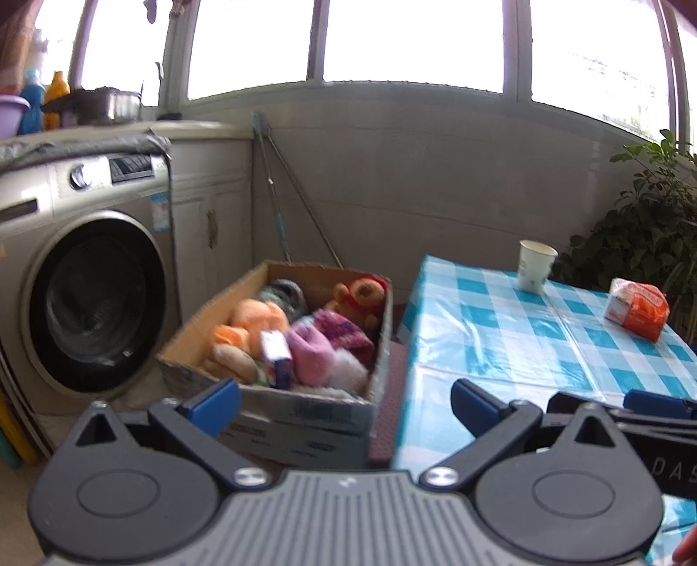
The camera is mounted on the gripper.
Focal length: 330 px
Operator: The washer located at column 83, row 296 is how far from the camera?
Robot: 63.3 cm
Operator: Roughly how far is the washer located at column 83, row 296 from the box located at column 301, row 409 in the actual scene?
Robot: 75.3 cm
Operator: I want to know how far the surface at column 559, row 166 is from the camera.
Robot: 82.9 cm
